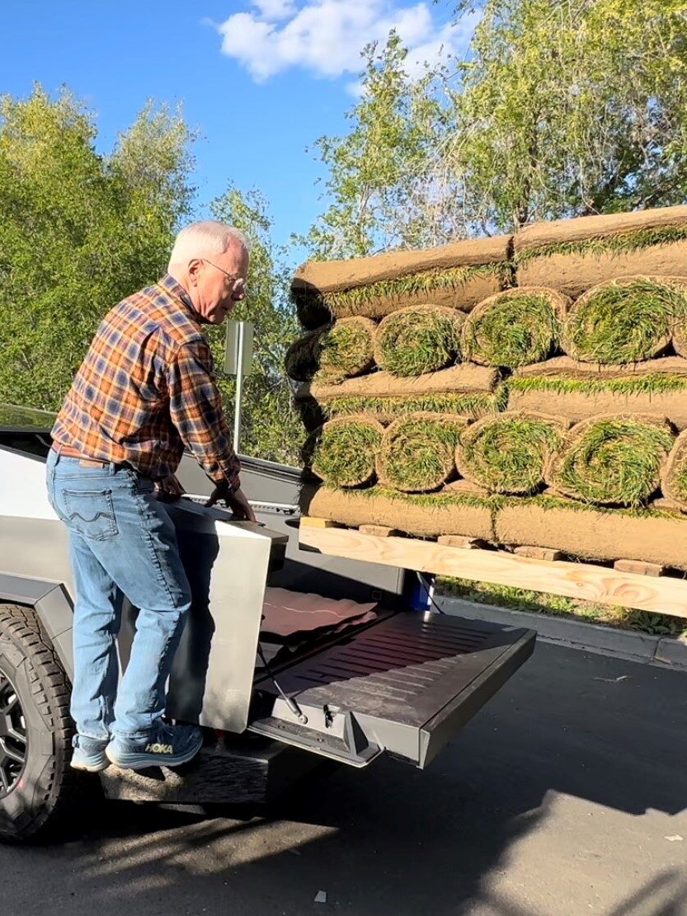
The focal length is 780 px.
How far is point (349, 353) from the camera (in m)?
3.213
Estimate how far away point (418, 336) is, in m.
3.023
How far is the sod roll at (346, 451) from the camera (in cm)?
317.2
